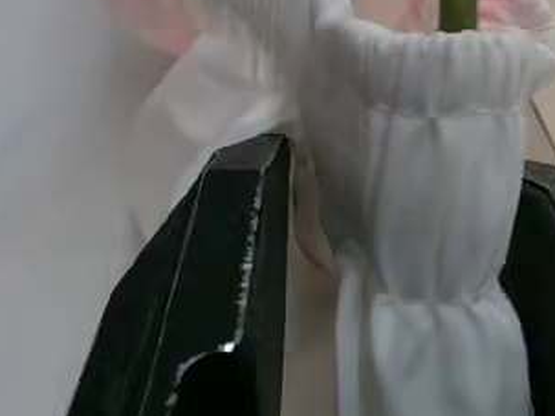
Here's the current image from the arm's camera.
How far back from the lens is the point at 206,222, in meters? Relative to the camera, the point at 206,222 sits at a depth of 0.071 meters.
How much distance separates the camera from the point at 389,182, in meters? Measured from the camera, the point at 389,182 is 0.068 meters away.
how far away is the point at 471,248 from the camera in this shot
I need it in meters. The range from the camera to the point at 471,248 is 0.068 meters.
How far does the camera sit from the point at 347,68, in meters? From the lens, the point at 347,68 is about 0.067 meters away.
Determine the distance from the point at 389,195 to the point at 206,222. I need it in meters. Straight-line distance, the point at 389,195 to the point at 206,222: 0.018 meters.
